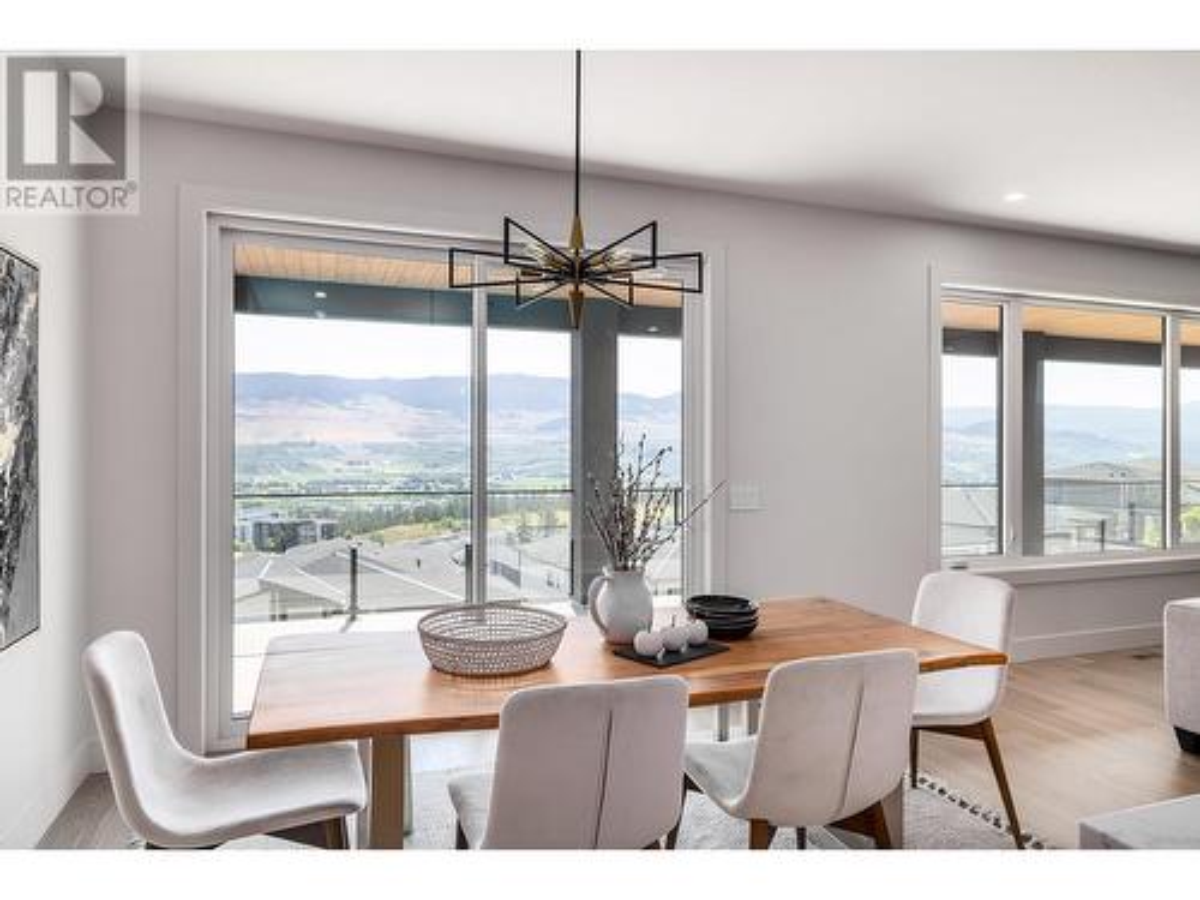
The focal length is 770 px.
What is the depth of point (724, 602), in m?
2.35
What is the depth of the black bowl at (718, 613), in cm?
223.1
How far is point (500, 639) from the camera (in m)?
1.93
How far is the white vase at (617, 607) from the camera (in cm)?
216.0
